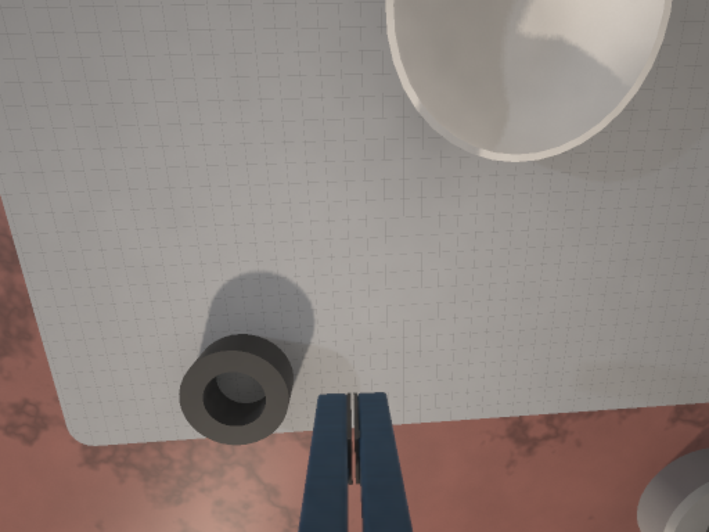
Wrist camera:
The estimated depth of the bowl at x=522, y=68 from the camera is 151 mm.
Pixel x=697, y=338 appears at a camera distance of 194 mm.
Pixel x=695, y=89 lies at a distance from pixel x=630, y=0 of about 67 mm.
